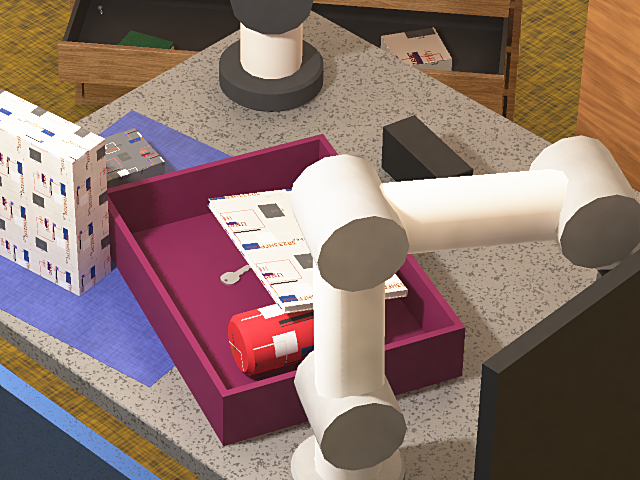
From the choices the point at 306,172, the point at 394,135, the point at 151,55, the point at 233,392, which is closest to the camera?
the point at 306,172

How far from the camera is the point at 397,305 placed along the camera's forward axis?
3095 millimetres

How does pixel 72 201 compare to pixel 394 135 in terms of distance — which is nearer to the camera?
pixel 72 201

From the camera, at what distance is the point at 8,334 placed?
3071mm

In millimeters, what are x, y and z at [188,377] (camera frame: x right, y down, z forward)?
(-151, 158, 2970)

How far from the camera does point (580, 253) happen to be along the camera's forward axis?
267.7 cm

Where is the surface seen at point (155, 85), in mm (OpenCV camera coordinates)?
(-219, -206, 3441)

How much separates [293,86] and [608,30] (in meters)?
0.81

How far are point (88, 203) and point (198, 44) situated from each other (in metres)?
1.60

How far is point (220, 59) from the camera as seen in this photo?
11.264ft

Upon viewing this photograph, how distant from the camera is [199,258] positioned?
315.7cm

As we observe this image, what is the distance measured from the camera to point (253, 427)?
290.9 centimetres

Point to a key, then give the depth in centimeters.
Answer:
(234, 276), 312.7 centimeters

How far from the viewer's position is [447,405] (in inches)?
116.75

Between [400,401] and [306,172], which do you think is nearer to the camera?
[306,172]

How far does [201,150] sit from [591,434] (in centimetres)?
88.7

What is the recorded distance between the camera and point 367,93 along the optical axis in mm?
3434

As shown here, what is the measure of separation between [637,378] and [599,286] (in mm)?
170
